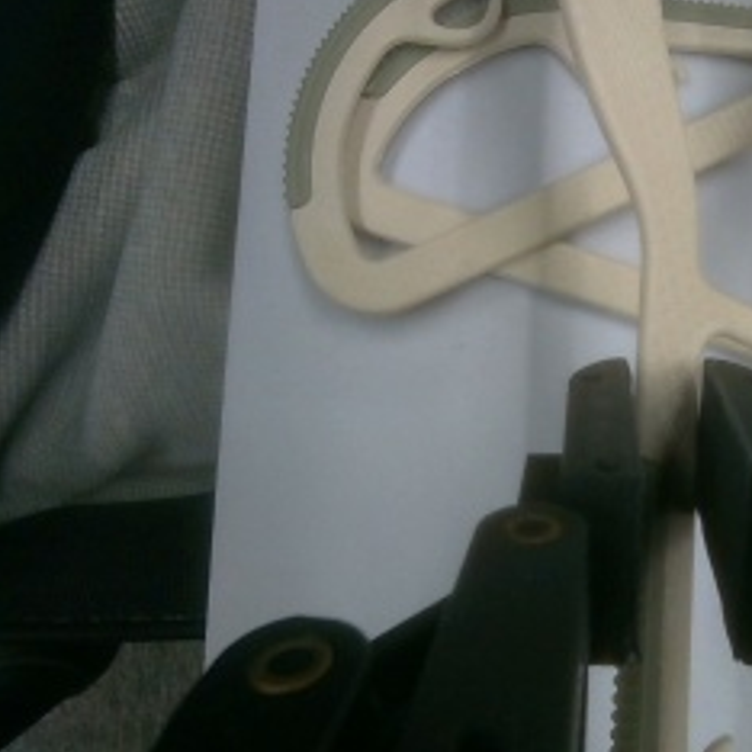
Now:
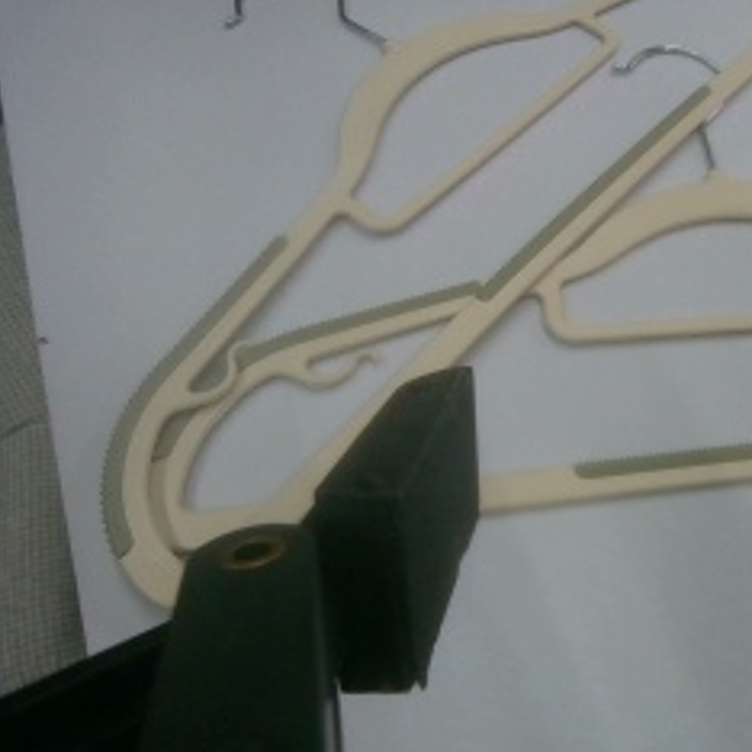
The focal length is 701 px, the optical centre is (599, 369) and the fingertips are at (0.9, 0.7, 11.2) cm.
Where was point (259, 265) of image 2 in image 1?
out of view
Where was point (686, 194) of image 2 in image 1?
out of view
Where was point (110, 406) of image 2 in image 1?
[332, 1]
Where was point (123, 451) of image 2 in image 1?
[330, 71]
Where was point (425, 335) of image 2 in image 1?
out of view
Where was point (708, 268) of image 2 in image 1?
out of view
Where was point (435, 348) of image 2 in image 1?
out of view
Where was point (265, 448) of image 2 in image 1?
[499, 139]
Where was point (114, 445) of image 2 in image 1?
[321, 56]
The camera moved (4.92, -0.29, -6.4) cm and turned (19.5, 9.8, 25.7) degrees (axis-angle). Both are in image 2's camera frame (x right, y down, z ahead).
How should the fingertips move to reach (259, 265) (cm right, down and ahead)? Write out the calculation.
Match in image 1: out of view, so can't triangulate
Depth by eye ≈ 25.6 cm
Right of the camera = (x - centre x) × depth / focal length = (259 - 599) × 25.6 / 701 = -12.4 cm
Down from the camera = (y - centre y) × depth / focal length = (265 - 369) × 25.6 / 701 = -3.8 cm
Offset = (right, down, depth) - fingertips = (-12.4, -3.8, 25.6) - (0.9, 0.7, 11.2) = (-13.3, -4.5, 14.4) cm
Between the fingers? no
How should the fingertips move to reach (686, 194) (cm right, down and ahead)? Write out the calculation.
Match in image 1: out of view, so can't triangulate
Depth by eye ≈ 29.0 cm
Right of the camera = (x - centre x) × depth / focal length = (686 - 599) × 29.0 / 701 = 3.6 cm
Down from the camera = (y - centre y) × depth / focal length = (194 - 369) × 29.0 / 701 = -7.2 cm
Offset = (right, down, depth) - fingertips = (3.6, -7.2, 29.0) - (0.9, 0.7, 11.2) = (2.7, -7.9, 17.8) cm
Between the fingers? no
